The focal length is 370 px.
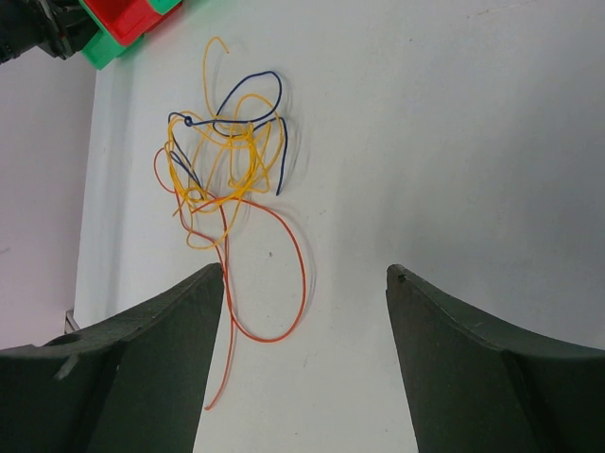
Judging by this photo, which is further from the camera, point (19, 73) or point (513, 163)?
point (19, 73)

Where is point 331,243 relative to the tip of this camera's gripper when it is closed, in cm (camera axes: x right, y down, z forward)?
(1.7, -0.8, 8.5)

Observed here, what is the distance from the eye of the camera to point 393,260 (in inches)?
7.91

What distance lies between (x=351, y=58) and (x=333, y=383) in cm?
20.3

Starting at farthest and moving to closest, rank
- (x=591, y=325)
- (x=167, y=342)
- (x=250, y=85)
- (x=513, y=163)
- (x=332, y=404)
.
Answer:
(x=250, y=85)
(x=332, y=404)
(x=513, y=163)
(x=591, y=325)
(x=167, y=342)

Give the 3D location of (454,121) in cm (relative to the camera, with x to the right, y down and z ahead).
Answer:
(7.2, -5.3, 18.0)

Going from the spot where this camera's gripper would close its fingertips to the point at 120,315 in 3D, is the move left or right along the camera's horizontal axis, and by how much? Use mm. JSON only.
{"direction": "left", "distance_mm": 46}

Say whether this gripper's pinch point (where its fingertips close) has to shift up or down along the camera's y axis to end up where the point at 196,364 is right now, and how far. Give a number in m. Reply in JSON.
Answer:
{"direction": "down", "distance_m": 0.025}

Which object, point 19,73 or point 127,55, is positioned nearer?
point 127,55

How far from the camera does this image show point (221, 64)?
1.137 ft

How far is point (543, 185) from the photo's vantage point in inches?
5.93

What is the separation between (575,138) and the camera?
0.470ft

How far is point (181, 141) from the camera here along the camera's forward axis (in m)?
0.40

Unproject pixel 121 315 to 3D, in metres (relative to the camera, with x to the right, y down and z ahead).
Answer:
(-0.047, 0.022, 0.093)

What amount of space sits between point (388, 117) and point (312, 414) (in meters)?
0.19

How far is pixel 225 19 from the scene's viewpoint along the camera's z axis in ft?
1.14

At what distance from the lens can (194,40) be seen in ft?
1.28

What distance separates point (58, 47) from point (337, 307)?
50.1 centimetres

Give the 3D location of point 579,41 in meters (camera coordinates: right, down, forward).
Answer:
(0.107, -0.074, 0.144)

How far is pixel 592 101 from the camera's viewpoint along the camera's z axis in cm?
14.0

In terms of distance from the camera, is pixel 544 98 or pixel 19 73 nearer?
pixel 544 98

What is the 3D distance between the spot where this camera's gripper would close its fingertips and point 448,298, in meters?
0.06

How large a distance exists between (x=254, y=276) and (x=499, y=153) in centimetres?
19.3

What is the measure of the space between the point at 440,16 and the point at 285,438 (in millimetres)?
278

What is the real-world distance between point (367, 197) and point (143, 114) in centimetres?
39.6

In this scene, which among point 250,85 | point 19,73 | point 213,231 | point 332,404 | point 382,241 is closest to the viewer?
point 382,241

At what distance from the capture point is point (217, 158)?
34.2 centimetres
